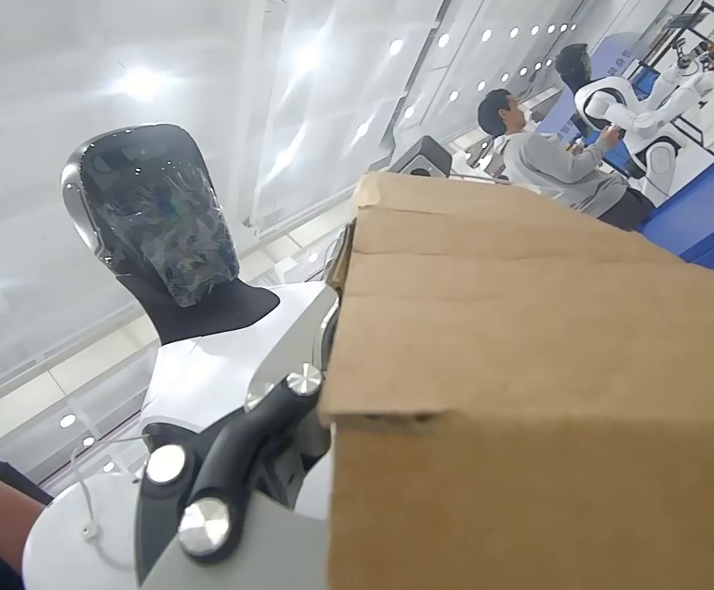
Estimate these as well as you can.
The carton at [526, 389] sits 61 mm from the camera.
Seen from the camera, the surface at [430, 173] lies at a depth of 304 mm.
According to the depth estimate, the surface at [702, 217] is 923 mm from the camera.
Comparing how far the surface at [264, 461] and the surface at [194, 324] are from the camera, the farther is the surface at [194, 324].
